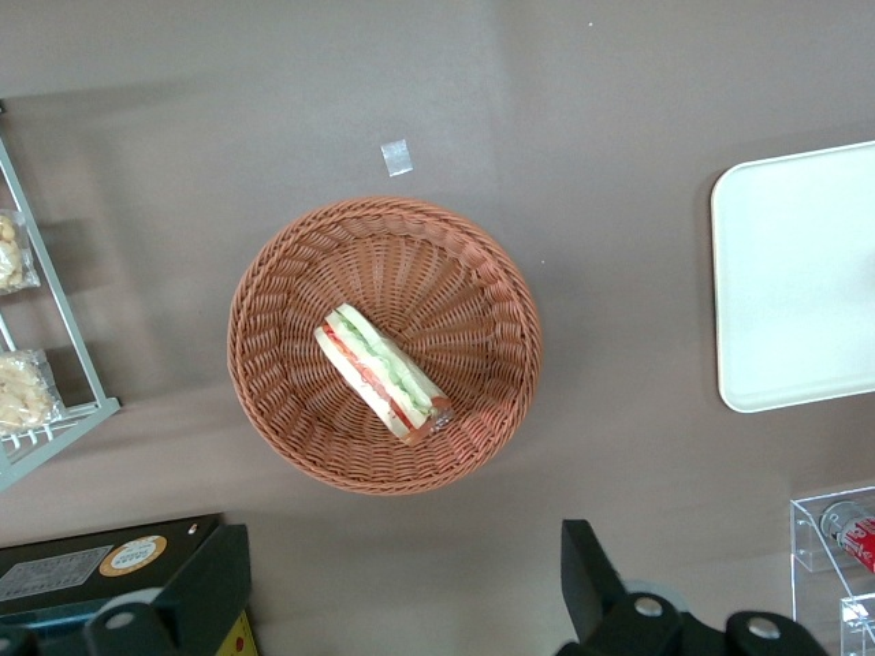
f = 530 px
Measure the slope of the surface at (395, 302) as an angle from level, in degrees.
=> 2°
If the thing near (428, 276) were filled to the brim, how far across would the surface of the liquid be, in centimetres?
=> 27 centimeters
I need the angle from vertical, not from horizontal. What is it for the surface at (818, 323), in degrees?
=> 90°
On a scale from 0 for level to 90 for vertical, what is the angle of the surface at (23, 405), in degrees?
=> 20°
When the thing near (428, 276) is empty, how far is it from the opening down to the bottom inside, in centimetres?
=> 4 centimeters
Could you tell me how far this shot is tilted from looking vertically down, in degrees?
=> 13°
